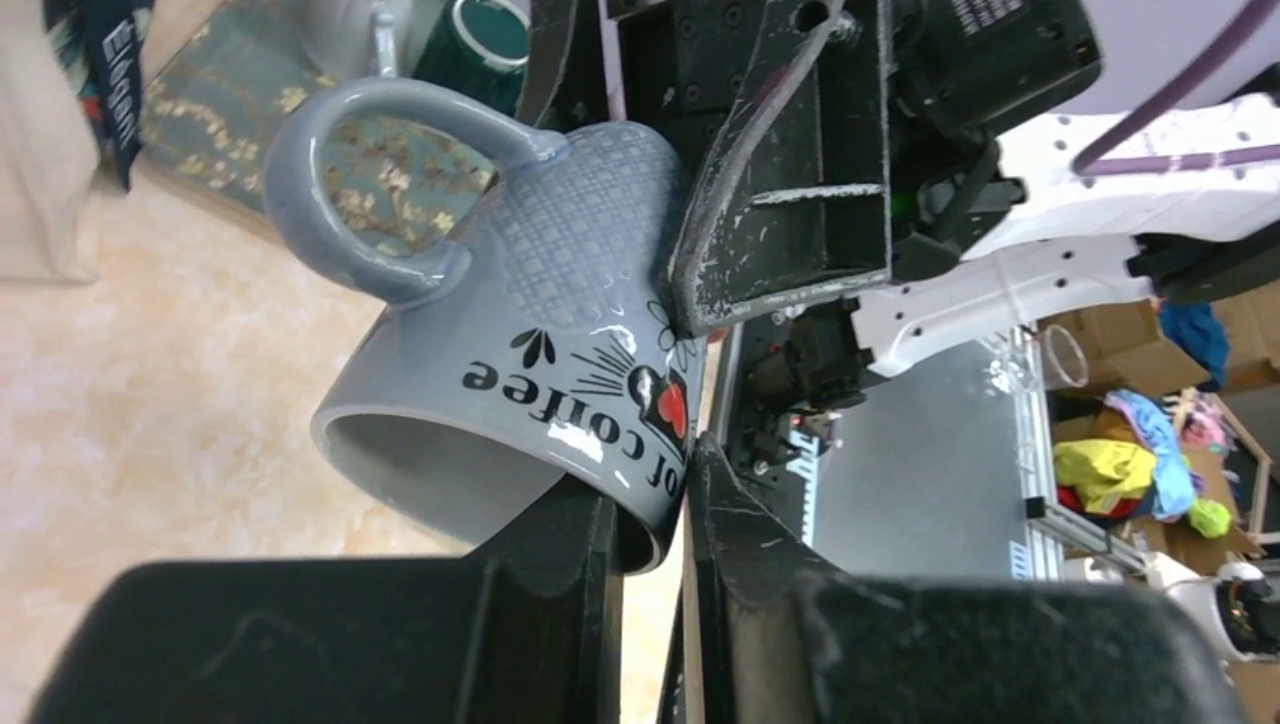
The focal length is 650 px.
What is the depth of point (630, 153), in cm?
14.1
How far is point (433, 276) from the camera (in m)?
0.11
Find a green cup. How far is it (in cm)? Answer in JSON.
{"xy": [473, 59], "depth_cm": 49.4}
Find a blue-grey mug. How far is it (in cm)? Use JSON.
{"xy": [521, 376], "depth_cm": 10.4}
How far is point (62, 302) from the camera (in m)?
0.38
